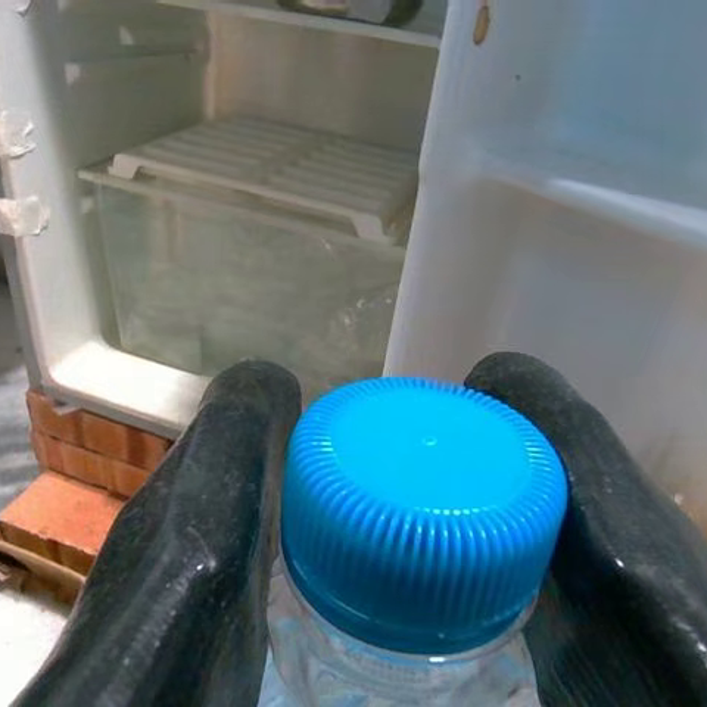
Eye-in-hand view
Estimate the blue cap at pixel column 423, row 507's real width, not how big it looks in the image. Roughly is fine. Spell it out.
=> three centimetres
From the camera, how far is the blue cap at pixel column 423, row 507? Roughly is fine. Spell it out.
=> six centimetres
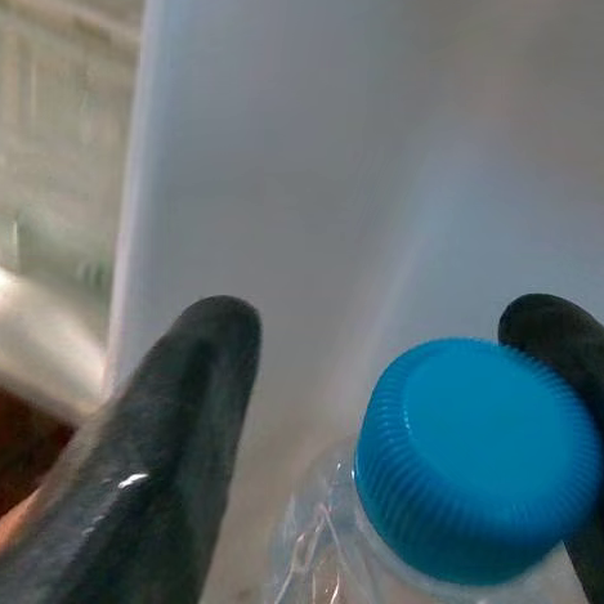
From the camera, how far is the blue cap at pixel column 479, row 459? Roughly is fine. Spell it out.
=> six centimetres
